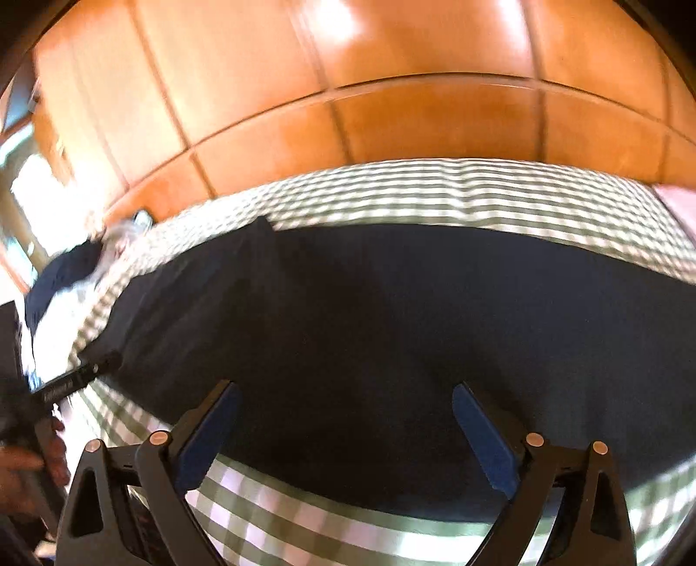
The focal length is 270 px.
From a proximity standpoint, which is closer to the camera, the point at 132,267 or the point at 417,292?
the point at 417,292

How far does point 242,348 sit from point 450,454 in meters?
0.175

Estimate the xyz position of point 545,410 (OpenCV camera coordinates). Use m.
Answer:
(0.121, 0.067, 0.116)

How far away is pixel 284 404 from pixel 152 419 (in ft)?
0.488

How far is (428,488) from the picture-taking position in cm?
11.1

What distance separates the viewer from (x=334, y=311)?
21.3 cm

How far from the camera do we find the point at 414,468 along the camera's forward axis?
0.121 metres

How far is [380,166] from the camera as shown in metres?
0.400

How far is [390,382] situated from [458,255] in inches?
4.93

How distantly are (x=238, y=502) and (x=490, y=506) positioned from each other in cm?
15.1

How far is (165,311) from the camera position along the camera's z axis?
0.281 meters

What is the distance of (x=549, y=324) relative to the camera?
15.0 cm

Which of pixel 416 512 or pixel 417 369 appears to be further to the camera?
pixel 417 369

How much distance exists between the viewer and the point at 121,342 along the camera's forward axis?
26.8cm

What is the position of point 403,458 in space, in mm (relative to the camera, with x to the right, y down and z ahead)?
(33, 89, 127)

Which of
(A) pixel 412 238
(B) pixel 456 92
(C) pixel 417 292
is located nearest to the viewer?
(C) pixel 417 292

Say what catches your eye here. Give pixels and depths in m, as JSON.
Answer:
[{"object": "shiny orange-brown wooden panels", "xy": [392, 109], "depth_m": 0.391}]

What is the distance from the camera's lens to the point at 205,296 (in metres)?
0.272
